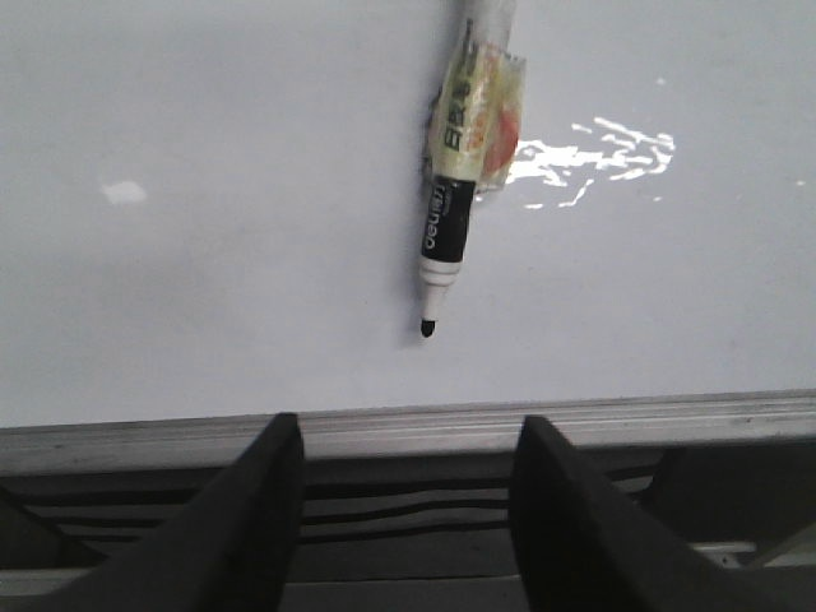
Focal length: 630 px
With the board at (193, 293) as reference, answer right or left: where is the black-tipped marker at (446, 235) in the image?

right

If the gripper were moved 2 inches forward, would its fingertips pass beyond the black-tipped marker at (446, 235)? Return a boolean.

False

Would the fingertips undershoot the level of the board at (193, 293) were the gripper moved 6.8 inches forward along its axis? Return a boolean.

False

